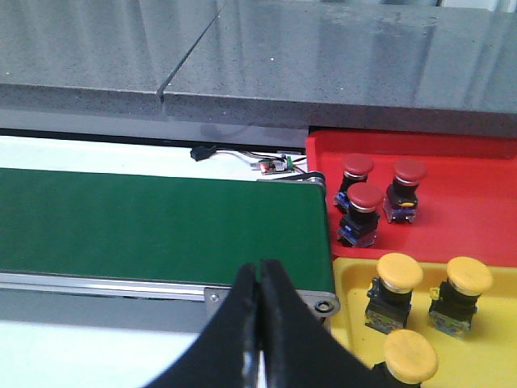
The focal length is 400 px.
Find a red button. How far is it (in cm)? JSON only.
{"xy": [356, 163], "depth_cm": 46.4}
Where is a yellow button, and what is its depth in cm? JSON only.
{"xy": [409, 356], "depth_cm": 28.1}
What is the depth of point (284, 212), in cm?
41.1
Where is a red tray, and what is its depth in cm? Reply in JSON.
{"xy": [467, 191], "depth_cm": 53.8}
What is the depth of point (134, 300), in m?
0.38
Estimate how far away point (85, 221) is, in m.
0.39
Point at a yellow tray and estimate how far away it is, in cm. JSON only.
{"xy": [480, 360], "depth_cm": 35.5}
